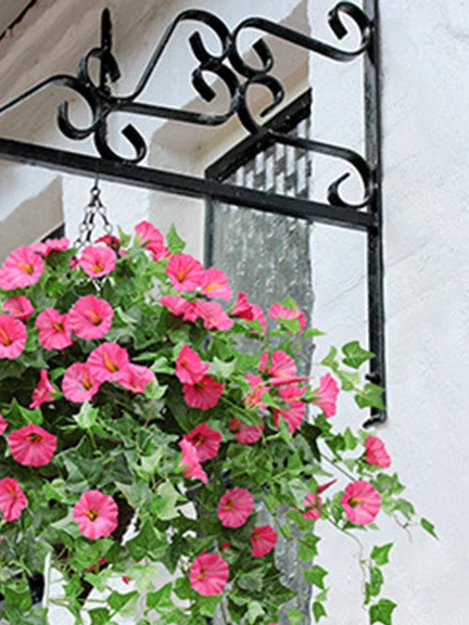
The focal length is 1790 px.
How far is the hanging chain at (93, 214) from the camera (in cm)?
278.3
